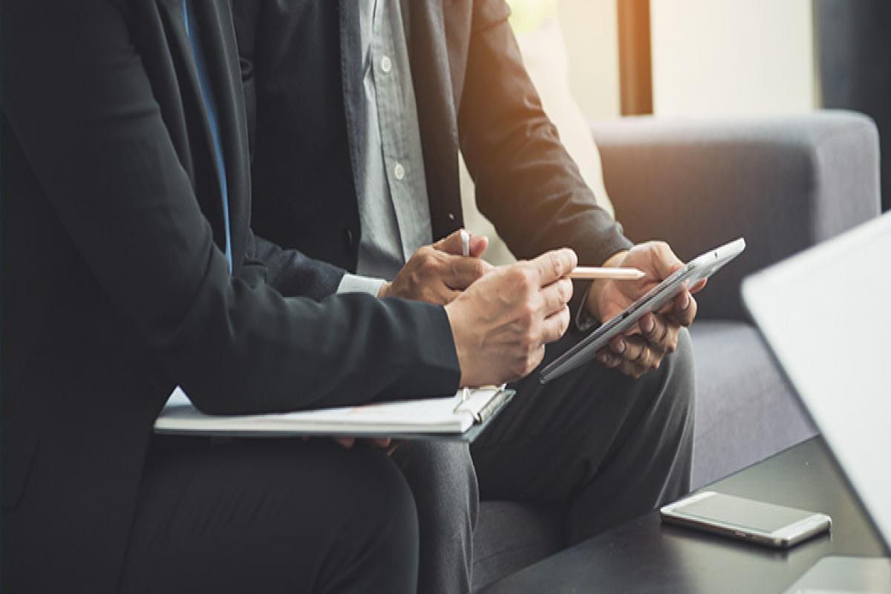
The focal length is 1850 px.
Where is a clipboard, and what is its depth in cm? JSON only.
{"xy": [349, 419], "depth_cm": 134.5}
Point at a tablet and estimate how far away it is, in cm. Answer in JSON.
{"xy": [642, 307], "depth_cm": 155.6}
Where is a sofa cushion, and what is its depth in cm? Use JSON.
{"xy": [739, 402], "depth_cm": 211.6}
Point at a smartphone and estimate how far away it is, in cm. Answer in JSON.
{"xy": [747, 519], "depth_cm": 145.9}
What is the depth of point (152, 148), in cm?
139.3
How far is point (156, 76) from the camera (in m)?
1.430
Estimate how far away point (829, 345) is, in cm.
107.5
